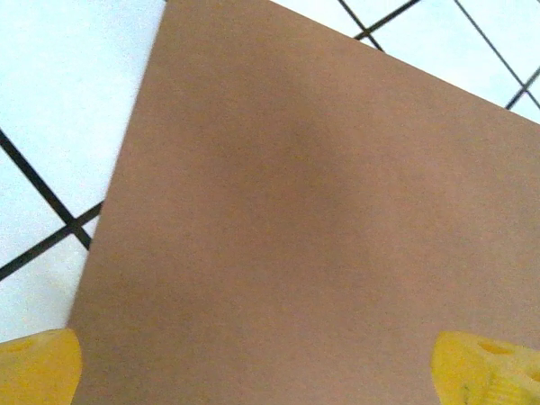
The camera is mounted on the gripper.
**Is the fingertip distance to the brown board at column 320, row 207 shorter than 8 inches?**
yes

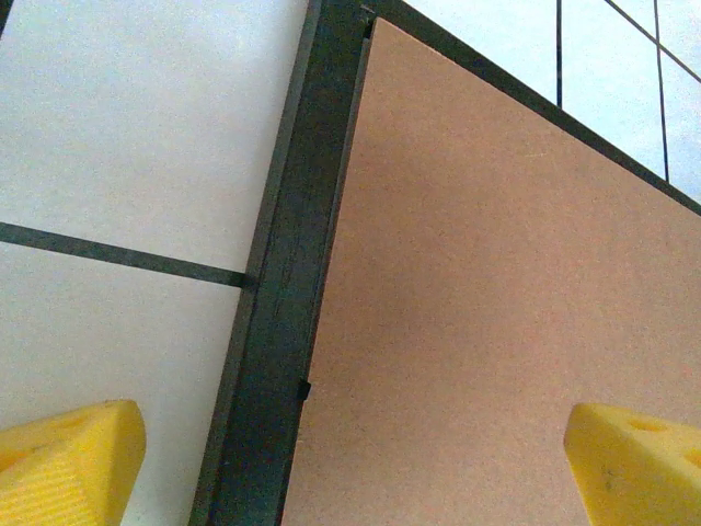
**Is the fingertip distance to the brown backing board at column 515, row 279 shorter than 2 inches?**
no

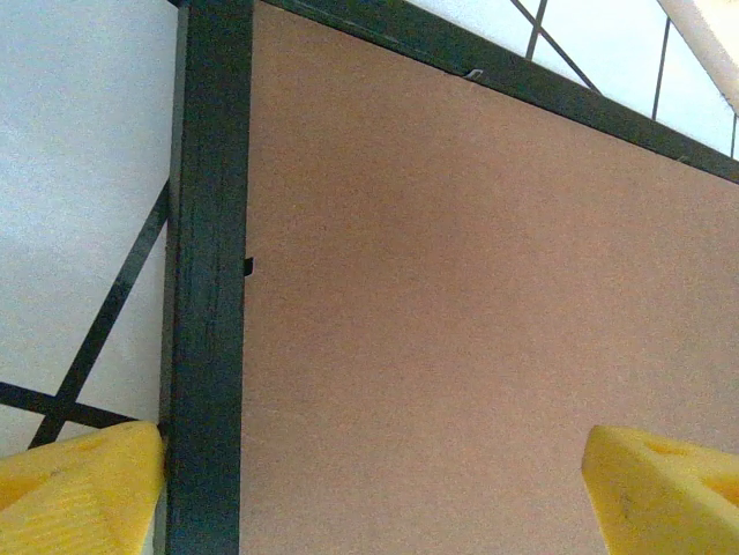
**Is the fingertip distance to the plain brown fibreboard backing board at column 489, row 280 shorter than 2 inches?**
no

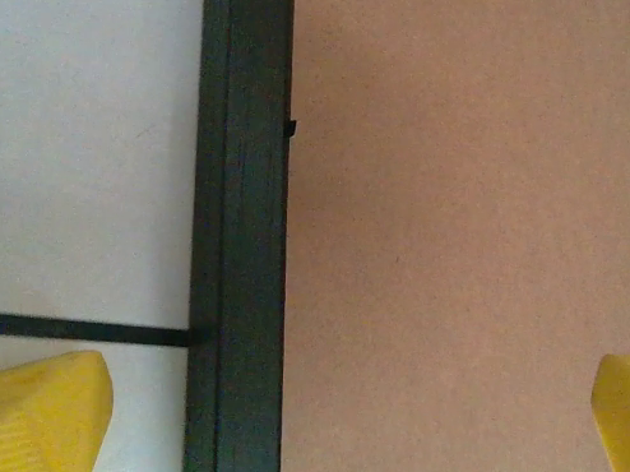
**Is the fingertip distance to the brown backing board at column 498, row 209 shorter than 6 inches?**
yes

